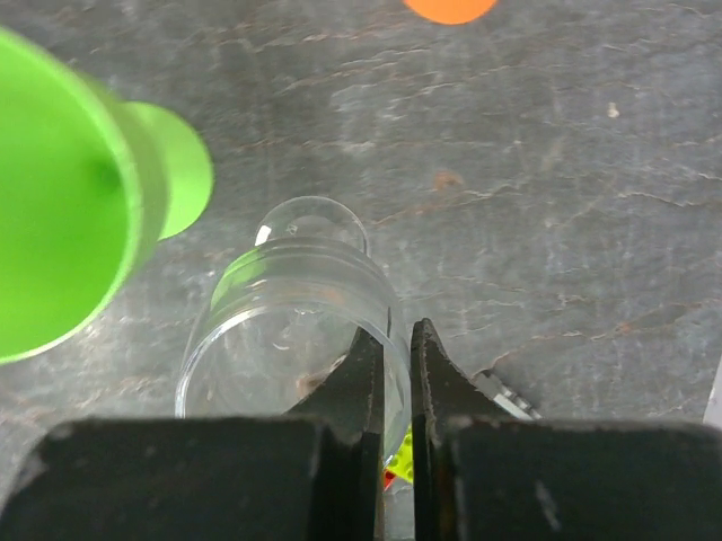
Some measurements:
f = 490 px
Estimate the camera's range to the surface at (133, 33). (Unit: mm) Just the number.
263
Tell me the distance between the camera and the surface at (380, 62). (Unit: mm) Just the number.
283
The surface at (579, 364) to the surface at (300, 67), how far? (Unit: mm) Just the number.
279
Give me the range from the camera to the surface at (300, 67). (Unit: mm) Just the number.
278
